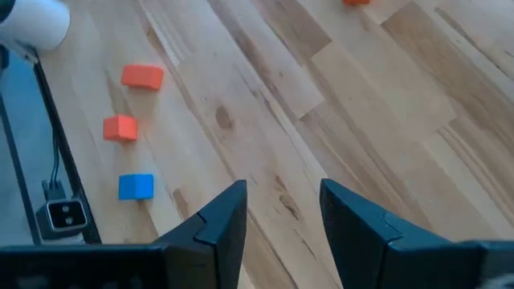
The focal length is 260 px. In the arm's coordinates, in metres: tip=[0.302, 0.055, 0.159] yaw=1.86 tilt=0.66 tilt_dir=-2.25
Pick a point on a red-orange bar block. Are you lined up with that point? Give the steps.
Red-orange bar block: pixel (141, 76)
Spot straight below the gripper: (339, 190)
Error right in the image ≈ -0.256 m
Error up in the image ≈ 0.154 m
Image right, in the arm's axes = (cos(yaw), sin(yaw)) = (cos(1.86), sin(1.86)) = (-0.285, 0.958)
Image up, in the arm's axes = (-sin(yaw), cos(yaw)) = (-0.958, -0.285)
Move = error right × image right + error up × image up = -0.256 × (-0.285, 0.958) + 0.154 × (-0.958, -0.285) = (-0.075, -0.289) m
New position = tip + move = (0.302, 0.055) + (-0.075, -0.289) = (0.227, -0.234) m
Distance to move = √((-0.075)² + (-0.289)²) = 0.299 m
Lined up (within 0.02 m)? 0.299 ≥ 0.02, so no
